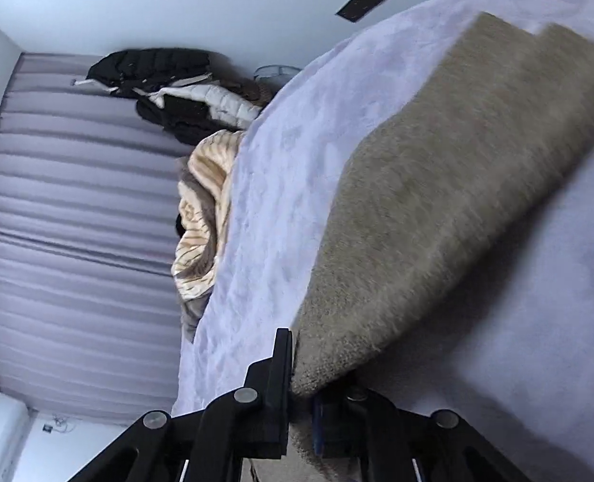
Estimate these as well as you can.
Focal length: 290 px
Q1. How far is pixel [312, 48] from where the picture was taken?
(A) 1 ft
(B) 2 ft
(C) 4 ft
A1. (C)

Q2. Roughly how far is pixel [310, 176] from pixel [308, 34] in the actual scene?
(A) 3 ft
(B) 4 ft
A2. (B)

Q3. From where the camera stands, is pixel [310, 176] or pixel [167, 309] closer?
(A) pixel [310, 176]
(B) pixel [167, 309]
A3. (A)

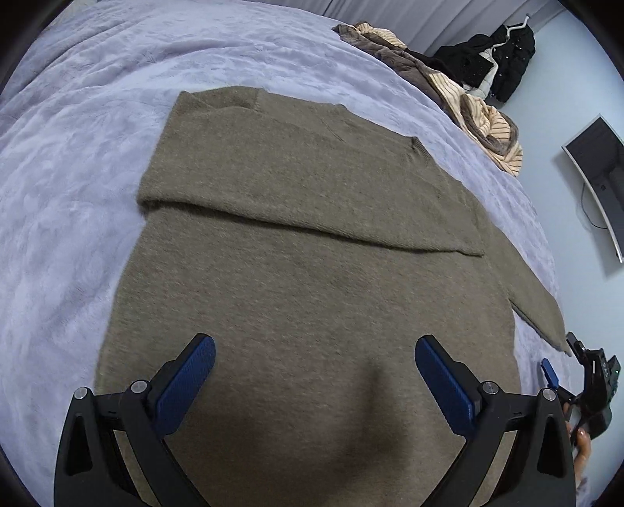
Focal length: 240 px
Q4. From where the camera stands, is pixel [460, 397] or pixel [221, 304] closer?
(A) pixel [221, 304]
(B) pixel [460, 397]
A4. (B)

